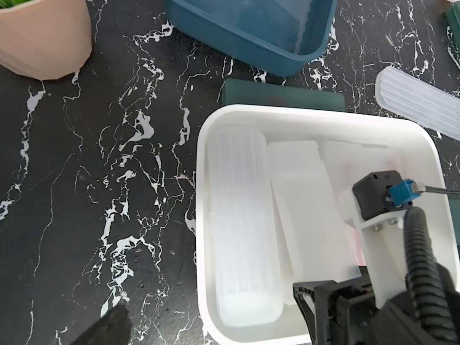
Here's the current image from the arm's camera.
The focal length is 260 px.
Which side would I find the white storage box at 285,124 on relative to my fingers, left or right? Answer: Right.
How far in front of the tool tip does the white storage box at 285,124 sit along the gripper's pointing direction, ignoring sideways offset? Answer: 0.264 m.
